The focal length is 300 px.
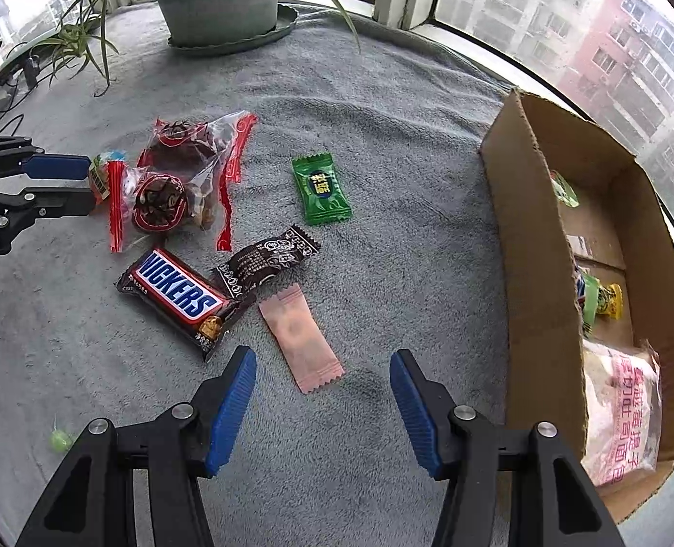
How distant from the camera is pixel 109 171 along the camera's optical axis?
0.127 m

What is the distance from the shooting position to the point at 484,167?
18.8cm

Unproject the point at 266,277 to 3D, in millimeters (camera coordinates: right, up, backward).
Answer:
(-33, -2, -136)

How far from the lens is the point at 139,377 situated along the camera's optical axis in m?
0.122

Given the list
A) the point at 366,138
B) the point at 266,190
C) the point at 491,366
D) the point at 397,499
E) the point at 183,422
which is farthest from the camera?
the point at 366,138

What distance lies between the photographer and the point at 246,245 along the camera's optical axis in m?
0.153

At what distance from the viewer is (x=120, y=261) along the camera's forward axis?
143 mm

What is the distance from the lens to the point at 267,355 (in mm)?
134

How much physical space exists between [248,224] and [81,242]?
0.122m

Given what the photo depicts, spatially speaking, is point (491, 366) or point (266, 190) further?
point (266, 190)

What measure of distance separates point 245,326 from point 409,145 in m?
0.156

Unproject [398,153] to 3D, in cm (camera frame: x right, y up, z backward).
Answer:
(4.2, 8.0, -18.5)

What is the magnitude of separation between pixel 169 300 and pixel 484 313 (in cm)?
16.1

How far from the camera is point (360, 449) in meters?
0.121

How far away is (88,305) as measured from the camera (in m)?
0.131

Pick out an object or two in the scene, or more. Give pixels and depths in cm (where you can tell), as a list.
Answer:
- pink bread bag (621,408)
- green wrapped sweet (319,190): 16.1 cm
- pale pink sachet (301,337): 13.5 cm
- dark wrapped sweet (267,260): 13.5 cm
- brown cardboard box (532,243): 12.7 cm

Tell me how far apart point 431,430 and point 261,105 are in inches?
8.63
